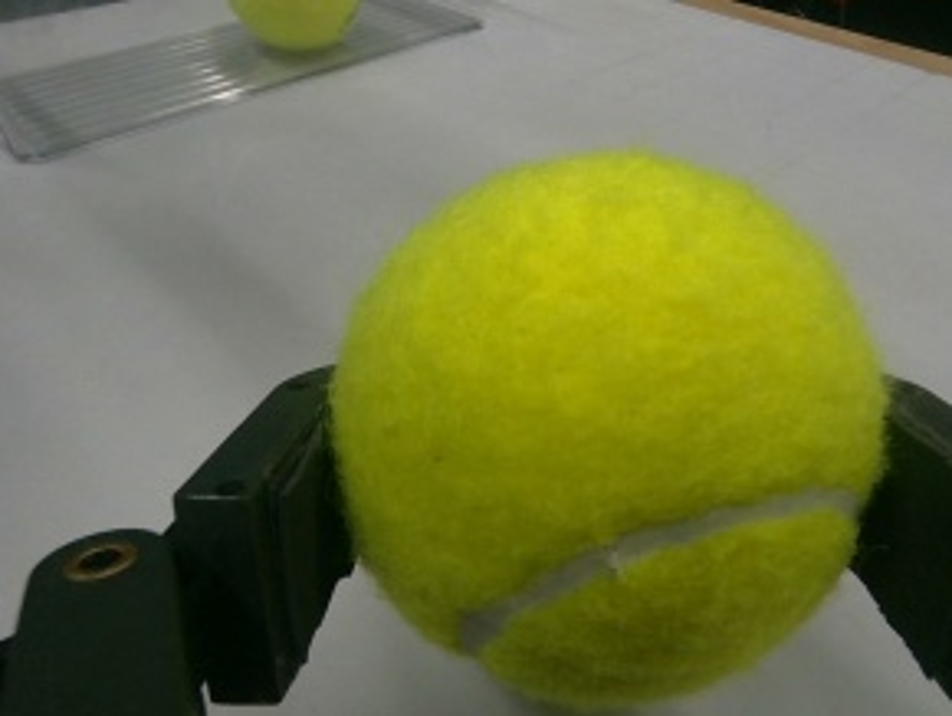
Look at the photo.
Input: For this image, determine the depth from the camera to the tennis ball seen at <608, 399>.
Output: Around 5.5 centimeters.
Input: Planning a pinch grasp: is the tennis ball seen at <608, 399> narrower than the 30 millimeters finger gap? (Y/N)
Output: N.
